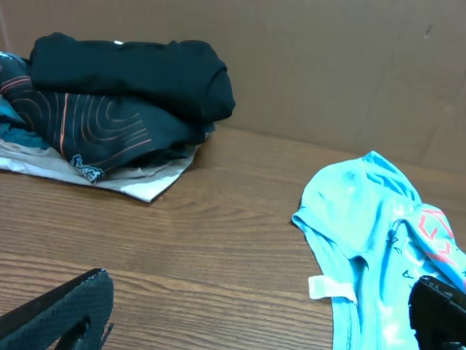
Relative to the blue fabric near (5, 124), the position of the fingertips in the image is lower.
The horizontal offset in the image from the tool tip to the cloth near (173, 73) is 0.111m to the left.
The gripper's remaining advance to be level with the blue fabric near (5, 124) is 0.267m.
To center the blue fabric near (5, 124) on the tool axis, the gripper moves 0.289m to the left and 0.030m down.
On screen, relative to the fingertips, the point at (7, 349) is lower.
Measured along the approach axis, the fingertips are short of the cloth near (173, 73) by 0.331m.
